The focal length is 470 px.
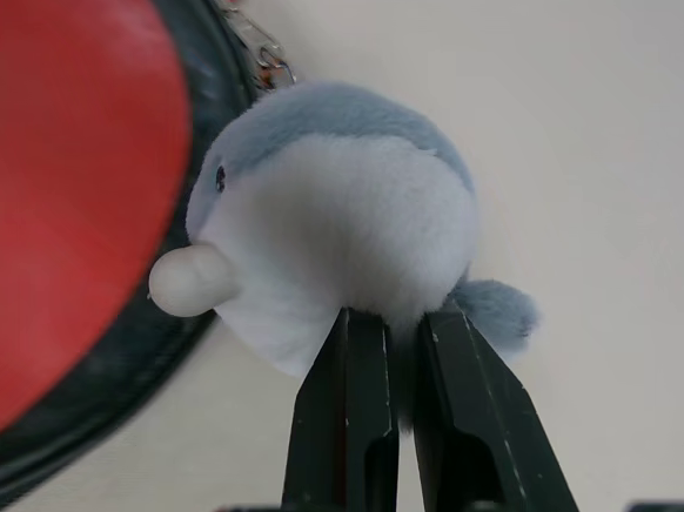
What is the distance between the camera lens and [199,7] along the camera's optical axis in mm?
153

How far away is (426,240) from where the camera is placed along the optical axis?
0.084m

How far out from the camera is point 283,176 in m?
0.091

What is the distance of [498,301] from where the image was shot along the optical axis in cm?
9.3

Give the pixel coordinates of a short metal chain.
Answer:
[259,49]

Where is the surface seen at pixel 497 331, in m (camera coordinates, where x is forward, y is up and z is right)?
(0.092, -0.015, 0.031)

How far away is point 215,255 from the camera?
95mm

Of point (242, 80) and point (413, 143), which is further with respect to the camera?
point (242, 80)

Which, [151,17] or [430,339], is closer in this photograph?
[430,339]

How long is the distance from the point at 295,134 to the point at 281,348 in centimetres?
4.6

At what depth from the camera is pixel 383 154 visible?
0.088 metres

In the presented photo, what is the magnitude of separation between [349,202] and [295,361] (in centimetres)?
4.0

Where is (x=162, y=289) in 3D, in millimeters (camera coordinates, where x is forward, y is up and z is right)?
(91, -7, -36)

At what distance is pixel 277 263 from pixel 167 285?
2.2 cm

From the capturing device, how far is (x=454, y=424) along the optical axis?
62 millimetres

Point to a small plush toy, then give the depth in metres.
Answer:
[337, 247], 0.086 metres

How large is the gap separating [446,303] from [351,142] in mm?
35

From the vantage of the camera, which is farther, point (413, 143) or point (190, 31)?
point (190, 31)

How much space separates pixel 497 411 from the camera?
6.4 centimetres
